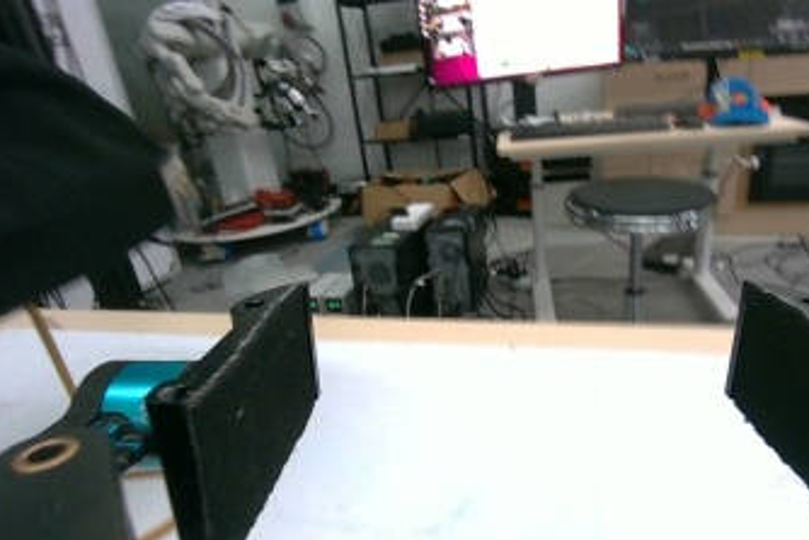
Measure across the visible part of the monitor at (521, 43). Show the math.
Actual span ≈ 59.1 cm
Endpoints: (427, 43), (618, 43)
Span in pixels = 618 - 427 = 191 px
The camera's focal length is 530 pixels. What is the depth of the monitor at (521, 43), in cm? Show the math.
Distance = focal length * actual span / span in pixels = 530 * 59.1 / 191 = 164.0 cm
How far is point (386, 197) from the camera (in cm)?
273.2
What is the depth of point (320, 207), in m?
3.101
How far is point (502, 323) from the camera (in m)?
0.545
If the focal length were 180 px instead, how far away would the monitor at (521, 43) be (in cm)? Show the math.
Distance = focal length * actual span / span in pixels = 180 * 59.1 / 191 = 55.7 cm
